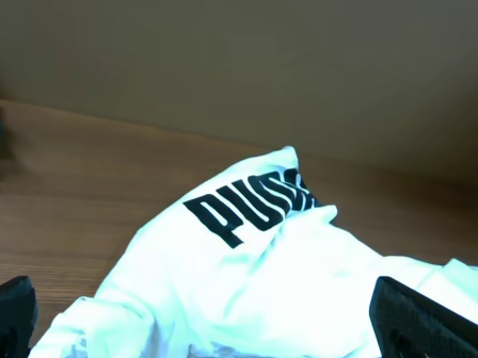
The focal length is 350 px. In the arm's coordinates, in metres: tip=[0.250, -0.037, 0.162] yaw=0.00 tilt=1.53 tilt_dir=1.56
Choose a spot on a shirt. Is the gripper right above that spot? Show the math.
Shirt: at (292, 277)
Where the gripper would land: below the image
Offset right in the image: about 0.147 m
Offset up in the image: about 0.205 m
Image right, in the arm's axes = (cos(yaw), sin(yaw)) = (cos(0.00), sin(0.00)) = (1.000, 0.000)
Image up, in the arm's axes = (-sin(yaw), cos(yaw)) = (0.000, 1.000)
Move = offset right * image right + offset up * image up = 0.147 * (1.000, 0.000) + 0.205 * (0.000, 1.000) = (0.147, 0.205) m
New position = tip + move = (0.250, -0.037) + (0.147, 0.205) = (0.397, 0.168) m
Length of the move = sqrt(0.147^2 + 0.205^2) = 0.252 m
Lined up (within 0.02 m)? 0.252 >= 0.02, so no
